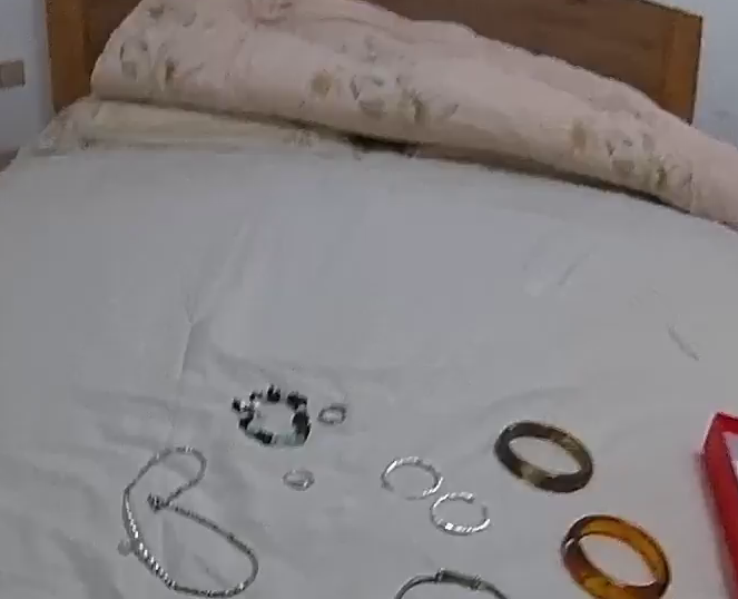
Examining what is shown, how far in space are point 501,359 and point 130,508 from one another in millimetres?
378

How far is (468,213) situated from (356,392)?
643 mm

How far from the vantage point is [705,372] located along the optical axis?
27.33 inches

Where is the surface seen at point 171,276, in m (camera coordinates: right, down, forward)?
(-0.219, -0.030, 0.757)

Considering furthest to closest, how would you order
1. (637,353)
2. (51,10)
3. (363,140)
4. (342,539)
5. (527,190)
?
1. (51,10)
2. (363,140)
3. (527,190)
4. (637,353)
5. (342,539)

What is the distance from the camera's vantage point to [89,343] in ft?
1.947

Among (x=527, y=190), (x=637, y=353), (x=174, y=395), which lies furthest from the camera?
(x=527, y=190)

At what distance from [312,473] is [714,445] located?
1.075 feet

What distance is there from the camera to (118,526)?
1.224ft

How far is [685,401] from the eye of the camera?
623 mm

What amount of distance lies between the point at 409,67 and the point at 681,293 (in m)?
0.827

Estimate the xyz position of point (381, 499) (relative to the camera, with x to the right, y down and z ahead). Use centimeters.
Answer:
(0.9, 12.7, 42.7)

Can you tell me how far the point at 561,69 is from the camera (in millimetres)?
1678

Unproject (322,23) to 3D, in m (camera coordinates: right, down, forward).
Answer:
(-0.082, -0.699, 1.629)

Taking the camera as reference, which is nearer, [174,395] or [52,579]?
[52,579]

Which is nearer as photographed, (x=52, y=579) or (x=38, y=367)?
(x=52, y=579)

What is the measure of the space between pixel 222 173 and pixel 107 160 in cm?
29.6

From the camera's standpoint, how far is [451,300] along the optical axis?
0.767 m

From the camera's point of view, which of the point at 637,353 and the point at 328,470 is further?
the point at 637,353

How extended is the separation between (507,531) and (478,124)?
3.817ft

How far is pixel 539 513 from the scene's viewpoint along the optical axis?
1.422 ft

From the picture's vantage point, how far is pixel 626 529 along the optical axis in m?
0.429

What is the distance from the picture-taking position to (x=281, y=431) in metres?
0.487
